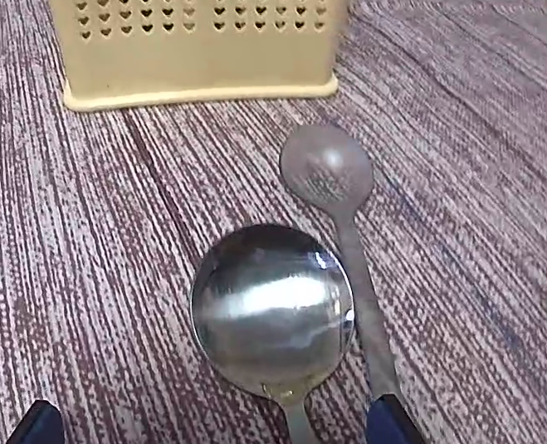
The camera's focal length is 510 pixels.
What's the z-distance of pixel (484, 100) from the camera, in m? Leave out the unit.
0.261
Is the distance from the camera to the steel spoon at pixel (273, 304) greater than the distance to the purple table at pixel (16, 246)? Answer yes or no.
no
If I'm looking through this camera, how far away is pixel (80, 8), in m? Leave out the unit.
0.186
Camera distance of pixel (248, 261), in m? Leave out the unit.
0.134
Pixel (184, 57) vs pixel (310, 297): is the first one nearer the camera? Answer yes or no.
no
Please estimate how far the steel spoon at pixel (273, 304) lies from the purple table at pixel (16, 246). I need it in m. Leave out the unit.
0.095
